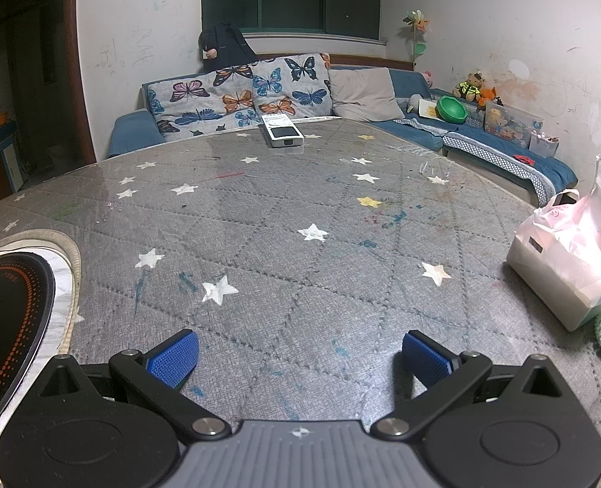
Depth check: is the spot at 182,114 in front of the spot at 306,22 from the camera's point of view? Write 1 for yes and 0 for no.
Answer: 1
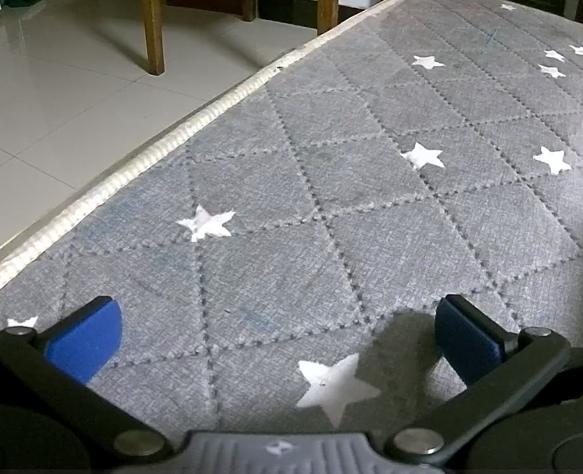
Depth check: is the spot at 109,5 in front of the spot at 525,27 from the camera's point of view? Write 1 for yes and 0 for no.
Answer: 0
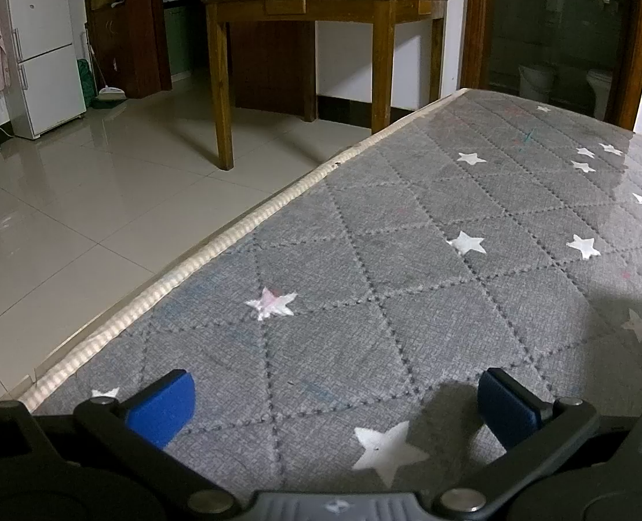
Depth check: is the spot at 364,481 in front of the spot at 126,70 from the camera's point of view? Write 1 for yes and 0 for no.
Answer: 1
